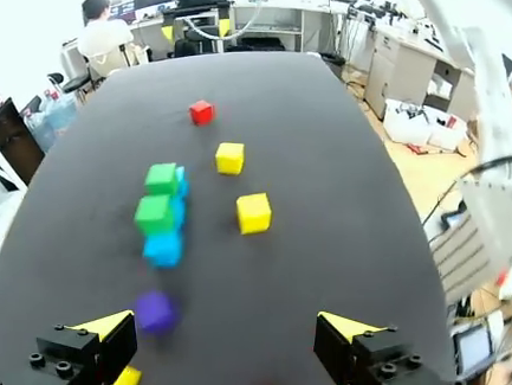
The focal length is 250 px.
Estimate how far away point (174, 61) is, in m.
0.650
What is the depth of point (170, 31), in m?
0.352
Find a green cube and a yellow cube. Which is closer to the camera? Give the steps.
Green cube: at (154, 216), depth ≈ 24.0 cm
Yellow cube: at (253, 207), depth ≈ 27.4 cm
Depths: 24.0 < 27.4
Closer to the camera: green cube
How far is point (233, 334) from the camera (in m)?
0.228
